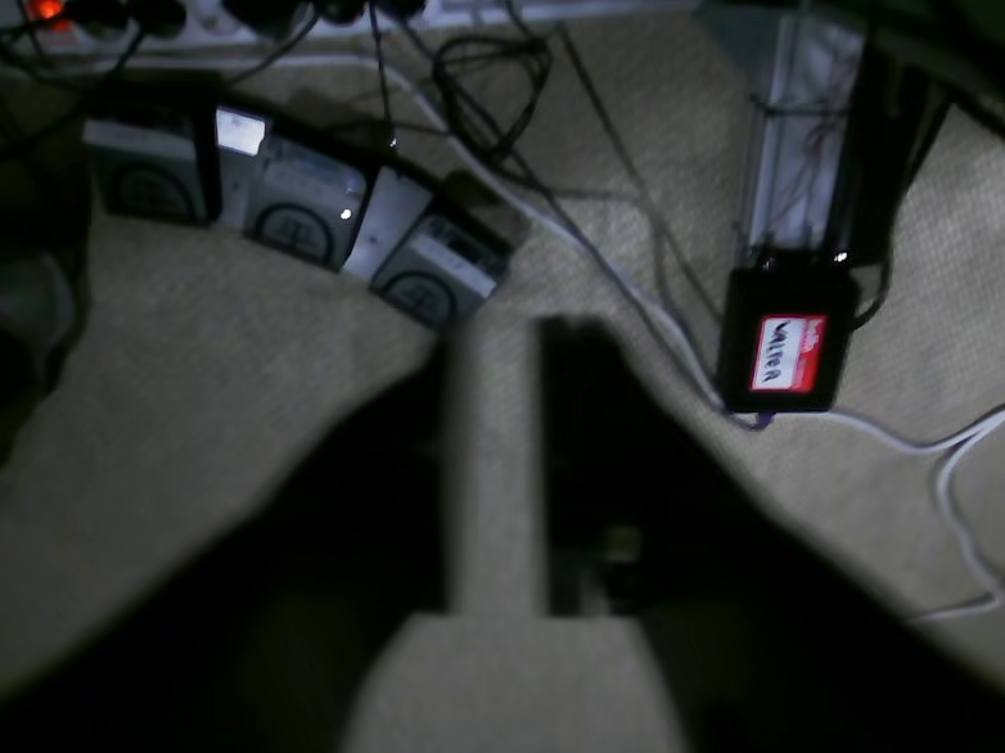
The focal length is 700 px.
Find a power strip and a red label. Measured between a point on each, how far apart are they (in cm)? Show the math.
Power strip: pixel (194, 1), depth ≈ 45.3 cm
Red label: pixel (789, 339), depth ≈ 58.5 cm
Offset in the image plane ≈ 48.9 cm
Depth offset = 58.5 − 45.3 = 13.2 cm
Total distance = √(offset in the image plane² + depth offset²) = √(48.9² + 13.2²) = 50.7 cm
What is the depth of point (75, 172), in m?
0.603
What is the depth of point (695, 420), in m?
0.750
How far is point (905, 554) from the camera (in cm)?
87.2
